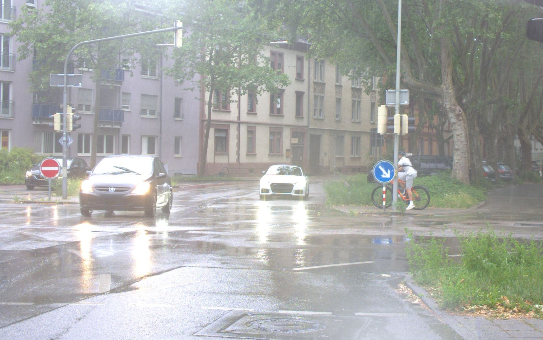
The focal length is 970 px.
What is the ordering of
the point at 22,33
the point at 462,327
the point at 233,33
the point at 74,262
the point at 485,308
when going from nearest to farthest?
the point at 462,327 → the point at 485,308 → the point at 74,262 → the point at 22,33 → the point at 233,33

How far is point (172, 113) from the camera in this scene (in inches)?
2728

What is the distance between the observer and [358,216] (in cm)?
2772

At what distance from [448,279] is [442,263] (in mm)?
260

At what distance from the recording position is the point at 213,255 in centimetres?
1376

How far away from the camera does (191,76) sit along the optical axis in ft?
215

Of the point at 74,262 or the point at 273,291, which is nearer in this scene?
the point at 273,291

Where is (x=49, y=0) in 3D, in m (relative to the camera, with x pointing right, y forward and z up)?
(-13.32, 58.76, 10.01)

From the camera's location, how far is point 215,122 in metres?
73.4

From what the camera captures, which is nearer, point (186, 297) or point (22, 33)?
point (186, 297)

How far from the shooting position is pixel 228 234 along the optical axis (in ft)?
57.2

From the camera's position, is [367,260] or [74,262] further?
[74,262]

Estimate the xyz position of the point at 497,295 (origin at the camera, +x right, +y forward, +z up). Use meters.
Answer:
(2.29, 9.74, -1.29)

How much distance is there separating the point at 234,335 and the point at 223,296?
7.26ft

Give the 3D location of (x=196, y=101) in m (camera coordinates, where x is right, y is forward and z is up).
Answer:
(-5.37, 71.70, 4.79)

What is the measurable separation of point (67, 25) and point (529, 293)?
154 feet

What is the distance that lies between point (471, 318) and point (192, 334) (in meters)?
2.78

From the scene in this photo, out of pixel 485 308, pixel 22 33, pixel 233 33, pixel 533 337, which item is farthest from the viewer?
pixel 233 33

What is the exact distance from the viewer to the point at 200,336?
26.3 feet

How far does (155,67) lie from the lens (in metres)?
56.1

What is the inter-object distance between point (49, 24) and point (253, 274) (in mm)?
49624

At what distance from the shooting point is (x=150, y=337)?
7872 millimetres

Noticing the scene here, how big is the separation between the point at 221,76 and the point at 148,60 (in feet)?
36.7
